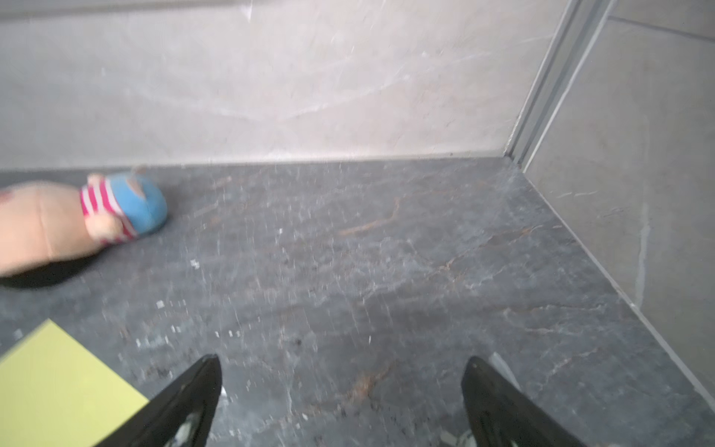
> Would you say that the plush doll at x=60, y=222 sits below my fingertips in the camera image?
No
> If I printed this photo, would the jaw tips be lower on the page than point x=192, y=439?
No
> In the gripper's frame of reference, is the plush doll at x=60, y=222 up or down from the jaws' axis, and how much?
Down by 3.1 centimetres
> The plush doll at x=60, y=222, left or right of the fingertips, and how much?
Left by 29.7 centimetres
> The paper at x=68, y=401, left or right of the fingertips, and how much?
Left by 23.3 centimetres
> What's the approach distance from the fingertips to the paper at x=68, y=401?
About 6.7 centimetres
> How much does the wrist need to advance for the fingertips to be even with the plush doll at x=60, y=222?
About 18.0 centimetres
